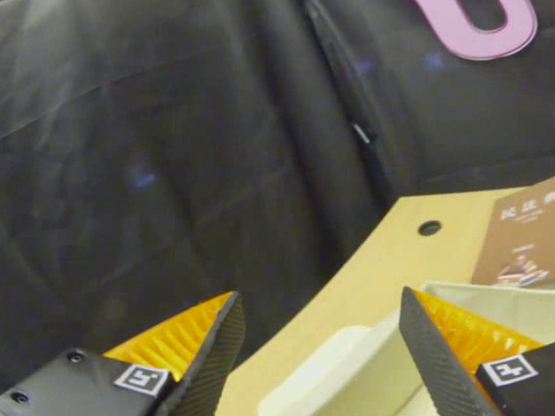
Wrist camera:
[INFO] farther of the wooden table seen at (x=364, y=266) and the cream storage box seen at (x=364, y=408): the wooden table
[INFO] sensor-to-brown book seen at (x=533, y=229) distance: 387mm
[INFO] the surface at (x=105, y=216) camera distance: 640mm
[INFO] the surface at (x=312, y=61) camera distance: 805mm
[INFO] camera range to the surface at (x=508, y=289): 226mm
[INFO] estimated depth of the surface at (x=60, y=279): 583mm
